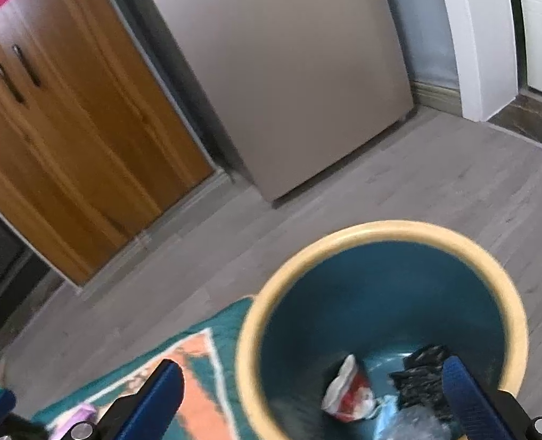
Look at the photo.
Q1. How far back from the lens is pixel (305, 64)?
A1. ~28.3 inches

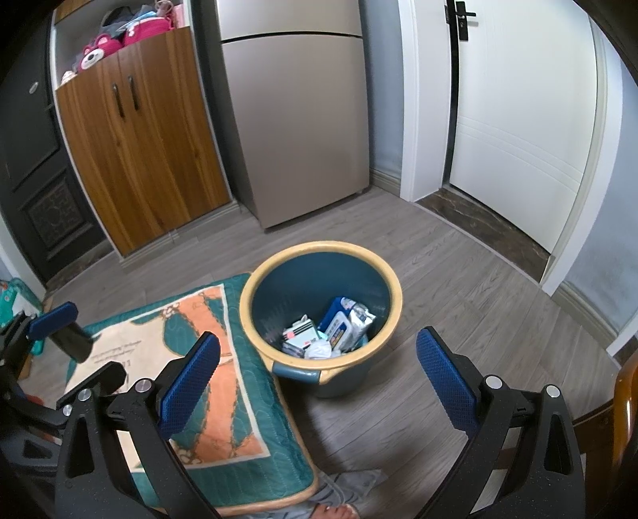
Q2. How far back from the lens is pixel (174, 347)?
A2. ~14.2 inches

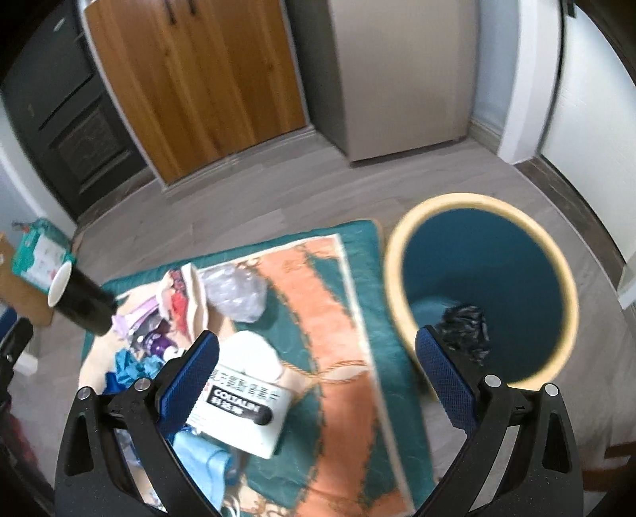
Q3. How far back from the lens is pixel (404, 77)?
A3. ~20.9 inches

